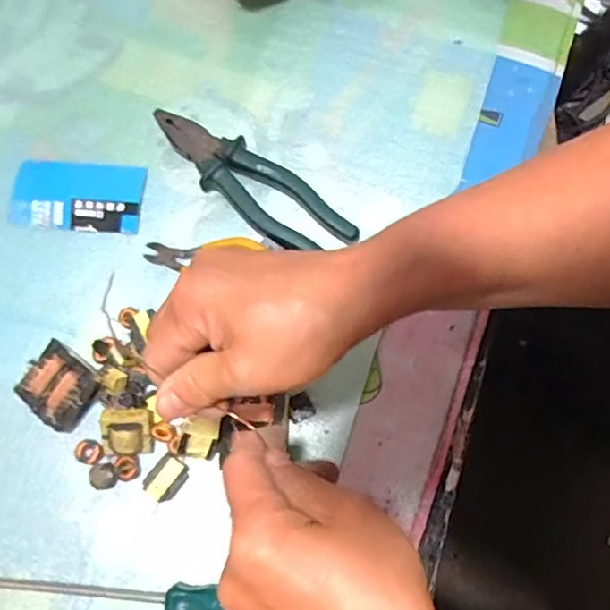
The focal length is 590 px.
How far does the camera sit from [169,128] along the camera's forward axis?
48.8 centimetres

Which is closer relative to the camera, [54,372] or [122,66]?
[54,372]

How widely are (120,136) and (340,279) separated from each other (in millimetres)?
332

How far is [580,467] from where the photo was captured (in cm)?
70.7

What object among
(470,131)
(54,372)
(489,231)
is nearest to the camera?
(489,231)

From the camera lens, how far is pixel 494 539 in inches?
27.61

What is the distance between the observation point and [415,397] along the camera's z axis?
17.97 inches

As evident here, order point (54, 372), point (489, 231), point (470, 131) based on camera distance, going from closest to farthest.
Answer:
point (489, 231) < point (54, 372) < point (470, 131)

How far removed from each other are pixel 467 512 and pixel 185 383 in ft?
1.792

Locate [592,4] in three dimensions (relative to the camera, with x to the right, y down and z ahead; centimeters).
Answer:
(34.7, -36.2, 70.6)

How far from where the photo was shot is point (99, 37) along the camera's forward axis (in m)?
0.525

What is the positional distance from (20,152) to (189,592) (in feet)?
1.249

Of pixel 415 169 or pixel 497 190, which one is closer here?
pixel 497 190

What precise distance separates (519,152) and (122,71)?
35.3 cm

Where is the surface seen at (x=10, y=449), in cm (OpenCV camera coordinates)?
(-22.8, 11.2, 45.2)

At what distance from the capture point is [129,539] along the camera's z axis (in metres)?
0.436

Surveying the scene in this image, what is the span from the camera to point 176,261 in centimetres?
47.6

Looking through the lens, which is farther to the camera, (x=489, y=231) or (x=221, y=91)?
(x=221, y=91)

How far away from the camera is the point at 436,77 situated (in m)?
0.503

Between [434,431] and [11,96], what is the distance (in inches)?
17.95

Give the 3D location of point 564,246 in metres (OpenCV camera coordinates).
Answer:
(0.116, -0.026, 0.260)

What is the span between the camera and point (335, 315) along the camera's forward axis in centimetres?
25.1

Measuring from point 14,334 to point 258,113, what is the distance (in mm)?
272
